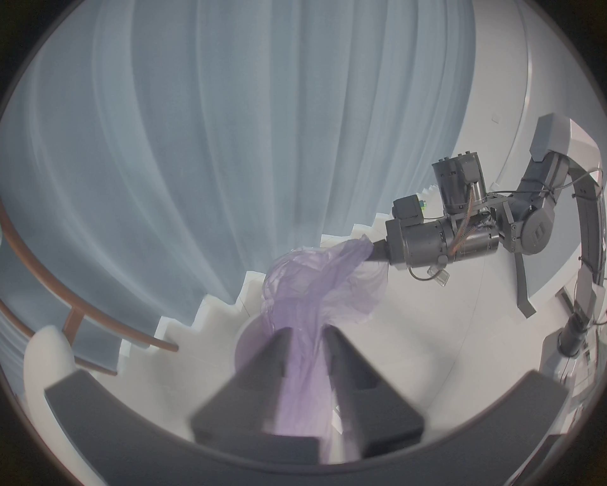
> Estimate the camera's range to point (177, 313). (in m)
0.408
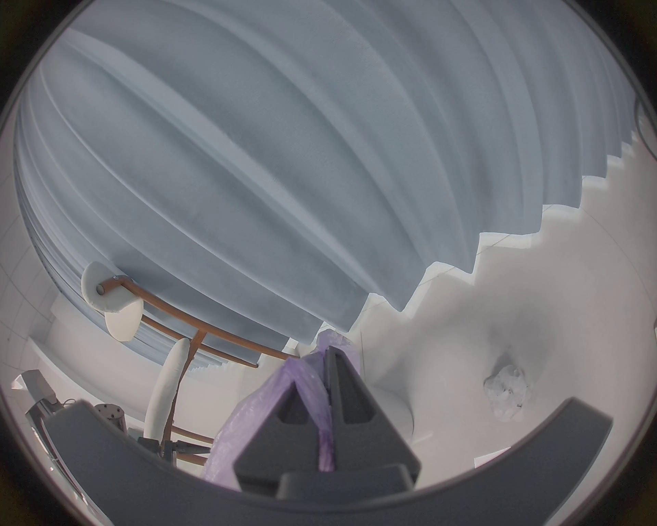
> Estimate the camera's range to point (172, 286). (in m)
0.463
